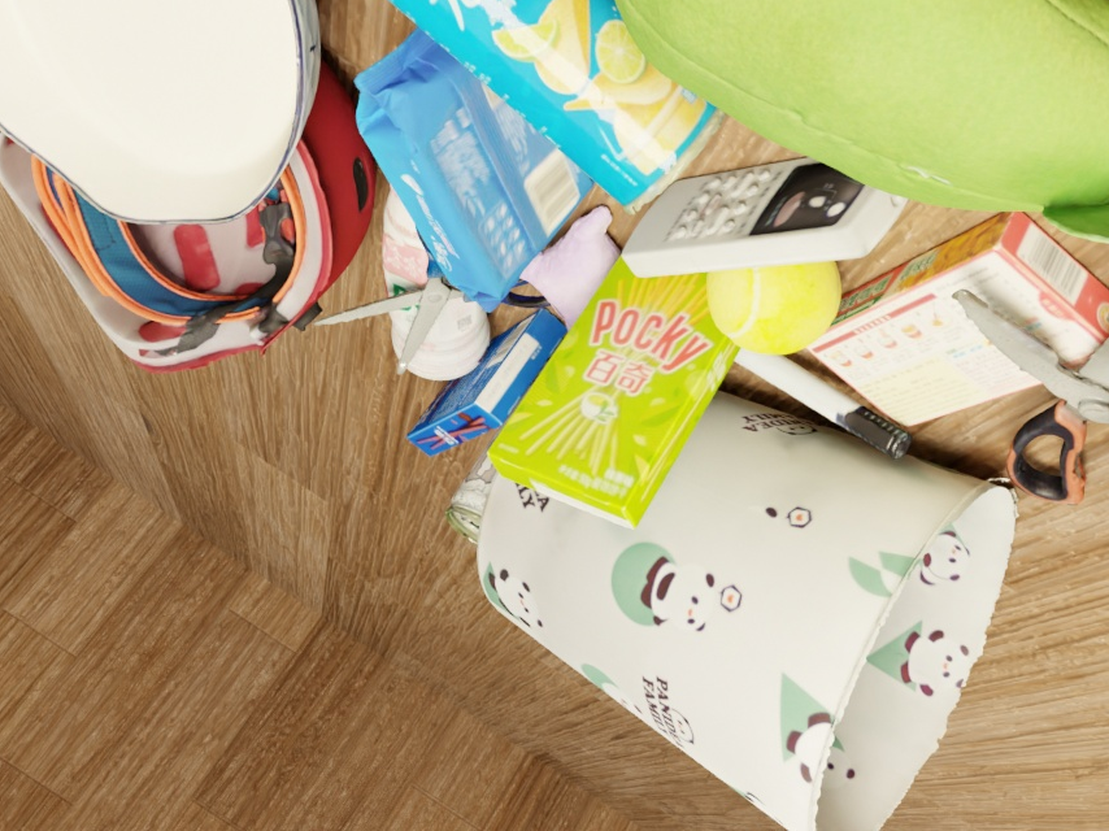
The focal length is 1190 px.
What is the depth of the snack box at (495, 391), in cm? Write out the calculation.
Edges: (548, 310), (427, 455)
Physical span across the view ≈ 13.4 cm
Apparent span = √((548 - 427)² + (455 - 310)²) = 189 px
Distance from the camera = focal length · physical span / apparent span = 1190 · 13.4 / 189 = 84.4 cm
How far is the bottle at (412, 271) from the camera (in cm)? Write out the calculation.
Edges: (382, 212), (486, 349)
Physical span across the view ≈ 10.9 cm
Apparent span = √((486 - 382)² + (349 - 212)²) = 172 px
Distance from the camera = focal length · physical span / apparent span = 1190 · 10.9 / 172 = 75.4 cm
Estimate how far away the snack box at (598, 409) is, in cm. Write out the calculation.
Edges: (703, 274), (567, 504)
Physical span across the view ≈ 13.9 cm
Apparent span = √((703 - 567)² + (504 - 274)²) = 267 px
Distance from the camera = focal length · physical span / apparent span = 1190 · 13.9 / 267 = 62.0 cm
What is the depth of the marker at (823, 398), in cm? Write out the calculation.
Edges: (743, 350), (907, 449)
Physical span across the view ≈ 10.5 cm
Apparent span = √((907 - 743)² + (449 - 350)²) = 192 px
Distance from the camera = focal length · physical span / apparent span = 1190 · 10.5 / 192 = 65.1 cm
